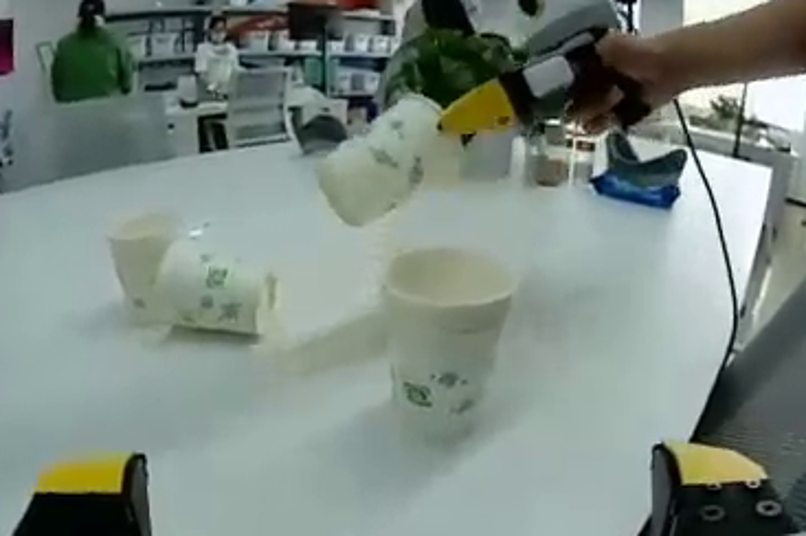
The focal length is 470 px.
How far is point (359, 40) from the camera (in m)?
5.672
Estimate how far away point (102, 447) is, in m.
0.225
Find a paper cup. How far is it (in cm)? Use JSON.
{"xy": [440, 392], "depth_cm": 24.1}
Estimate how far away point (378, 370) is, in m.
0.326
